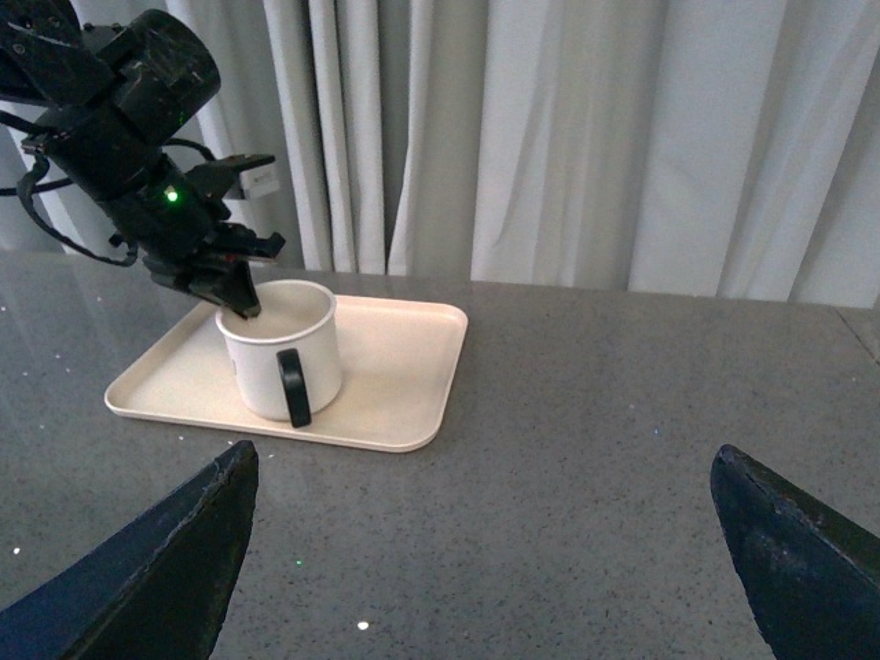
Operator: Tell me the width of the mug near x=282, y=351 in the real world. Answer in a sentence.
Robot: Side to side, the width of the mug near x=282, y=351 is about 3.3 inches.
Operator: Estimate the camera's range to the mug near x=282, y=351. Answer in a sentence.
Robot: The distance from the camera to the mug near x=282, y=351 is 16.2 inches.
